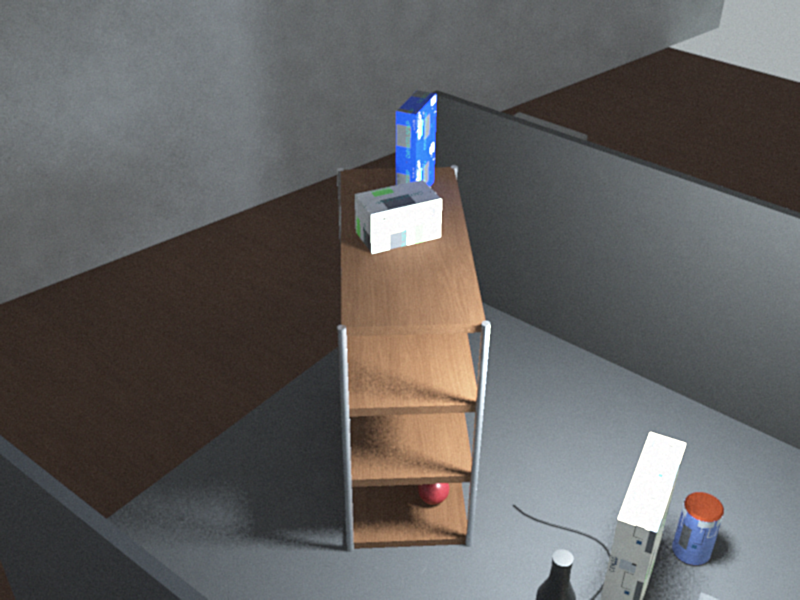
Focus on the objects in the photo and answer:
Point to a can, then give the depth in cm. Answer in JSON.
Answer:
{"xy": [697, 528], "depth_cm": 160.1}

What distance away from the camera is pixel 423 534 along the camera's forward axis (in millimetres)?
1688

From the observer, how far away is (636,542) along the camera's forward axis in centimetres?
138.9

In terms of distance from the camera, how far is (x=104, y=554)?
1213 millimetres

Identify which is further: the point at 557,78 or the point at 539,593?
the point at 557,78

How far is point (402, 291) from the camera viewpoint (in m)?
1.452

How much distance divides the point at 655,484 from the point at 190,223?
3076mm

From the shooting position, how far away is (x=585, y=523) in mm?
1732

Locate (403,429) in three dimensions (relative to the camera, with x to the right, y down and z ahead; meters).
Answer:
(0.006, 0.227, 1.670)

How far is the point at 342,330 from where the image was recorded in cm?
137.7

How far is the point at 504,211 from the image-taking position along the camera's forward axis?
6.826 ft

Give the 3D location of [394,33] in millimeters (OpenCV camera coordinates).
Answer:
(-25, -1228, 4388)

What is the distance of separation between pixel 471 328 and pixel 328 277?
2.537 meters

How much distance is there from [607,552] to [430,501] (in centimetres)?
32.3

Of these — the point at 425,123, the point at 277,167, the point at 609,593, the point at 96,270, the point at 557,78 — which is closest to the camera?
the point at 609,593

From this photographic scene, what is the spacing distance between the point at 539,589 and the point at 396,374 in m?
0.398

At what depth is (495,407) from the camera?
1974 millimetres

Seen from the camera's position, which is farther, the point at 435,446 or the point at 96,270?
the point at 96,270

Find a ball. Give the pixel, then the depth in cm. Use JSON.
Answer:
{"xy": [433, 492], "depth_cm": 170.8}
